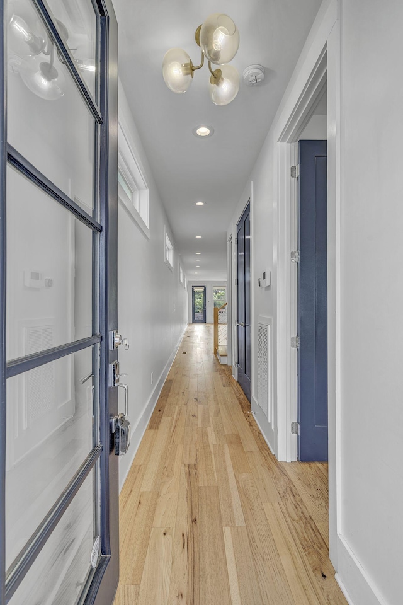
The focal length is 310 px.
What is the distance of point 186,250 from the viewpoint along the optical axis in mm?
8023

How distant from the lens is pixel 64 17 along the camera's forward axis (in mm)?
760

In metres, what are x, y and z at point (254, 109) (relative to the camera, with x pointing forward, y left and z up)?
(2.14, -0.37, 1.32)

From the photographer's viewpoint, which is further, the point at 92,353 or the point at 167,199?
the point at 167,199

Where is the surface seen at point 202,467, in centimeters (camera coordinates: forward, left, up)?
(202, -1, -107)

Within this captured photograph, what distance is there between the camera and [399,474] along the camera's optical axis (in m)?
0.84

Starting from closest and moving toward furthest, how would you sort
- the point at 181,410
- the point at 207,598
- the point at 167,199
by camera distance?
the point at 207,598, the point at 181,410, the point at 167,199

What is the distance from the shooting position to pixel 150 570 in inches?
48.5

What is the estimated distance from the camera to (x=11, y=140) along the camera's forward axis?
54 cm

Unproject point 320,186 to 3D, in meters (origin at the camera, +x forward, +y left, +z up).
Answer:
(2.07, -0.80, 0.77)

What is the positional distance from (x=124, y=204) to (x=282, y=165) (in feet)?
3.63

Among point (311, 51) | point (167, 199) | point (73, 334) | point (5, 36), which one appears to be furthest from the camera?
point (167, 199)

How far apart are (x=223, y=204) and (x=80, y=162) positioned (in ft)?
11.8

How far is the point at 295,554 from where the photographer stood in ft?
4.28

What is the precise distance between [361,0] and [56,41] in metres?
1.00

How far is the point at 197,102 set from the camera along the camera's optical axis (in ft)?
6.72

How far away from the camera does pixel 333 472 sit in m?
1.24

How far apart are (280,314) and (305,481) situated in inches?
40.2

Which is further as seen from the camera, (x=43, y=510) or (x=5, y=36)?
(x=43, y=510)

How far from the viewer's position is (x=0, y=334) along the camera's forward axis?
1.54 ft

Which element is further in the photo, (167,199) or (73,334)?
(167,199)

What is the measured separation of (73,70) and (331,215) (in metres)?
1.00

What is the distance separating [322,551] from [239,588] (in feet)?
1.34
